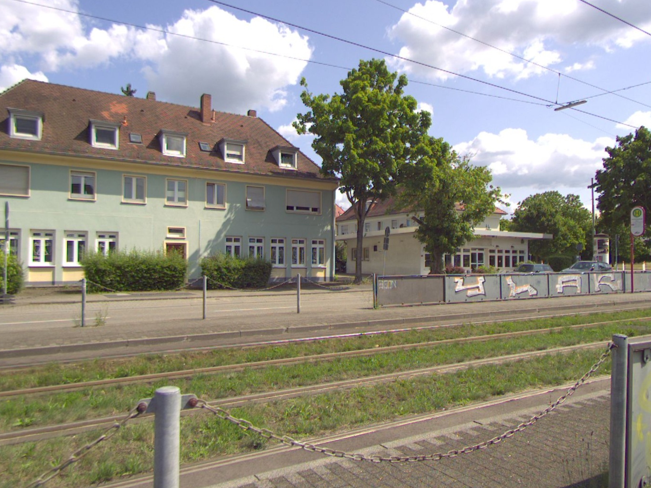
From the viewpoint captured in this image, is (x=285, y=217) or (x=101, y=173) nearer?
(x=101, y=173)

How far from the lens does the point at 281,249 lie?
2883 cm

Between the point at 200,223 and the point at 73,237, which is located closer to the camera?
the point at 73,237

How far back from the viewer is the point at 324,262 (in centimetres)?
3021

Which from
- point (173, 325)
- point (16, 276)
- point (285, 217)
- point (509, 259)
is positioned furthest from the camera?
point (509, 259)

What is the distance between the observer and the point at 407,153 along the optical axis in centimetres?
2505

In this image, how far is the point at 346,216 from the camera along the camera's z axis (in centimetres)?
6205

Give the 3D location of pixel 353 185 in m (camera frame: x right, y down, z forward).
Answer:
(1.53, -3.13, 26.09)

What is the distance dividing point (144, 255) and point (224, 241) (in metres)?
6.38

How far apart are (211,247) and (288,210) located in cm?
524

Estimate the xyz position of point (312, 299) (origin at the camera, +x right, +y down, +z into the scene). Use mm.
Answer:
(-510, 2065, 18143)

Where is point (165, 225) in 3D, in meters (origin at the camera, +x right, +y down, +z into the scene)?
(-8.61, -0.99, 25.38)

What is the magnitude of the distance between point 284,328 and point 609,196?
3760cm

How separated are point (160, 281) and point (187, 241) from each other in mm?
4515

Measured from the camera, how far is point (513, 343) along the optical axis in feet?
27.7

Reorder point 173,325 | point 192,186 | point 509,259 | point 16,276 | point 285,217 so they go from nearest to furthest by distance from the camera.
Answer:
1. point 173,325
2. point 16,276
3. point 192,186
4. point 285,217
5. point 509,259

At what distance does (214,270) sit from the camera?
22676 mm

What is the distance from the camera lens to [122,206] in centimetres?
2432

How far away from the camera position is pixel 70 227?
76.0 feet

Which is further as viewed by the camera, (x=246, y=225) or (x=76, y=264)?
(x=246, y=225)

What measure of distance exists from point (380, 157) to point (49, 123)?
17.8 meters

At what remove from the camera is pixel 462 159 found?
31.5 meters

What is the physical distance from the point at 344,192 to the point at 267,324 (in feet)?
59.1
